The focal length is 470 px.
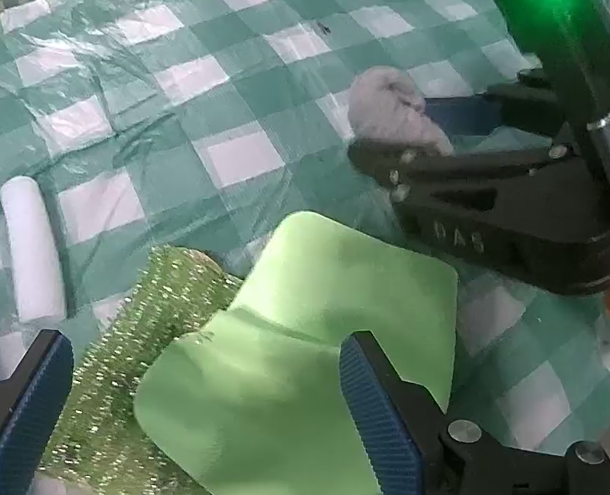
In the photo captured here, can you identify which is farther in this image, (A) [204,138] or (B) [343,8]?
(B) [343,8]

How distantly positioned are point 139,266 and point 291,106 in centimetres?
11.5

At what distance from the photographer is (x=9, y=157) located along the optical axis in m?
0.20

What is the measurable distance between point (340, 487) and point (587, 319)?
151mm

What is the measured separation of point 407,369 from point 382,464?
9.1 cm

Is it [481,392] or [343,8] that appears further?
[343,8]

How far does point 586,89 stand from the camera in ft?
0.31

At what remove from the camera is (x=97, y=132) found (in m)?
0.21

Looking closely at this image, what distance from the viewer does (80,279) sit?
184 mm

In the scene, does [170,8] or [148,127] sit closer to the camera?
[148,127]

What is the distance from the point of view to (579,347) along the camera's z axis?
0.20 meters

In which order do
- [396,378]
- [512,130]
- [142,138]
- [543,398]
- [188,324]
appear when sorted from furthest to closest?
[512,130]
[142,138]
[543,398]
[188,324]
[396,378]

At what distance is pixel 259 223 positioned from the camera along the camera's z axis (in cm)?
20.8

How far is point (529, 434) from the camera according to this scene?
0.605ft

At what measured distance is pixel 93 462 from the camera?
0.15m

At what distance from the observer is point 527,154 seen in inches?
5.55

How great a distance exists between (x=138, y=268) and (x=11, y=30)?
19.5 centimetres

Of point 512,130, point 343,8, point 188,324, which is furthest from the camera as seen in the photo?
point 343,8

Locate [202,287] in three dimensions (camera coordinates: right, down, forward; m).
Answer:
(-0.039, 0.016, 0.177)

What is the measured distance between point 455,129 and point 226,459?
0.585 ft

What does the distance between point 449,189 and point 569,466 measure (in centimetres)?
9.8

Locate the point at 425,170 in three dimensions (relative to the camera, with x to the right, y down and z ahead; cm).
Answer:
(4.4, -2.7, 16.5)

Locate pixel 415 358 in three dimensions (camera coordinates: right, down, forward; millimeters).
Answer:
(45, 44, 180)
